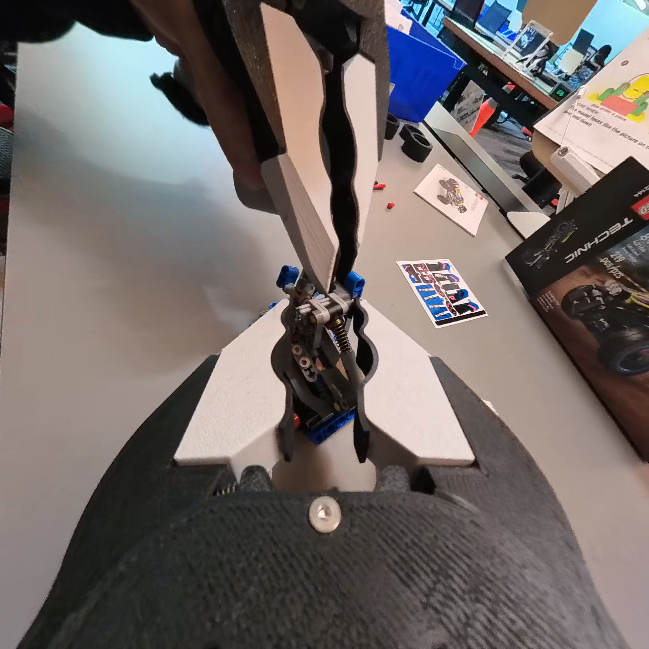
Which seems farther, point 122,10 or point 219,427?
point 122,10

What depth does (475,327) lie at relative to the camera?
27.0 centimetres

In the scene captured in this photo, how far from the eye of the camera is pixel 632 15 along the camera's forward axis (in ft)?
12.183

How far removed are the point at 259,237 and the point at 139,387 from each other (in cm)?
14.0

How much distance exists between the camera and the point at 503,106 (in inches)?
60.74

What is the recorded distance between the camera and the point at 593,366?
28.4 cm

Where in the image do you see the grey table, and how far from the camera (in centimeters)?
(105, 245), 17.0 centimeters

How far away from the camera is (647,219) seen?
24.8 cm

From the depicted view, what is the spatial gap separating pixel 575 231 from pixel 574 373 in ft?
0.506

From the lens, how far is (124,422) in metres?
0.129

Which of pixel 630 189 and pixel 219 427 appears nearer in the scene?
pixel 219 427

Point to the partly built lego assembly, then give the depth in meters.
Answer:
(316, 354), 0.141 meters

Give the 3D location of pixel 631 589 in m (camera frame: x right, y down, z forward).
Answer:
(0.208, 0.179, 0.184)

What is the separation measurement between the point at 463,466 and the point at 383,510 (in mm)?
24

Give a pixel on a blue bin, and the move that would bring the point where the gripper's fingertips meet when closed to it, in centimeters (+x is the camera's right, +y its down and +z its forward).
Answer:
(417, 77), offset (15.4, -39.3, 29.7)

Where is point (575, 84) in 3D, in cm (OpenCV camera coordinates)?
(374.1, -357.9, 406.4)

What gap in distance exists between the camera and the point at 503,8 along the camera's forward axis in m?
3.966

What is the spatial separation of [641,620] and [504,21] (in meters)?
6.527

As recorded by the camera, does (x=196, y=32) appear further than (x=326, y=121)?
No

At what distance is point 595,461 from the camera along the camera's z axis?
0.235m

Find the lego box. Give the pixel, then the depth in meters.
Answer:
(590, 298), 0.284 meters
